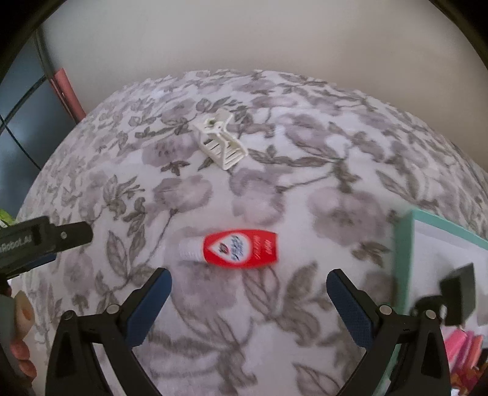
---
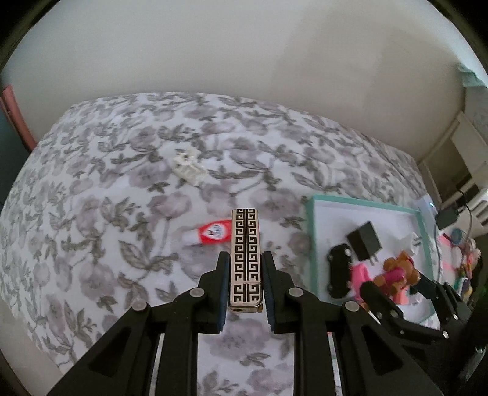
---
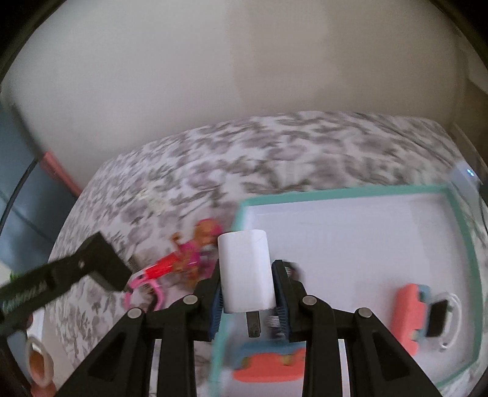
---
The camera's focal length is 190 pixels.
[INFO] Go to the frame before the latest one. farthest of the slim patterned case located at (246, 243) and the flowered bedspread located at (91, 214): The flowered bedspread.
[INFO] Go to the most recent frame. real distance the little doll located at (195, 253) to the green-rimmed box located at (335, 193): 6.7 in.
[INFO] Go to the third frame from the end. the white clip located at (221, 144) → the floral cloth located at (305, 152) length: 3.4 in.
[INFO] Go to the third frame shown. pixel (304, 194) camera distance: 8.0 in.
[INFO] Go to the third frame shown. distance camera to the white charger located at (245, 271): 3.5 in.
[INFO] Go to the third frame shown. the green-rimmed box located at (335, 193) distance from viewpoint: 7.6 in.
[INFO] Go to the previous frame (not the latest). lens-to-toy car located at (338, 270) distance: 8.4 in.
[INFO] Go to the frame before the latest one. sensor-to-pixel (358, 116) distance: 16.2 in.
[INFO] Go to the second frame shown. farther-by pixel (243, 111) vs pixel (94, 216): 5.7 in.
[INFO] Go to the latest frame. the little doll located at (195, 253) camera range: 8.0 in.
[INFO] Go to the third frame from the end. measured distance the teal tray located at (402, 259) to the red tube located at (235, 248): 5.0 in.
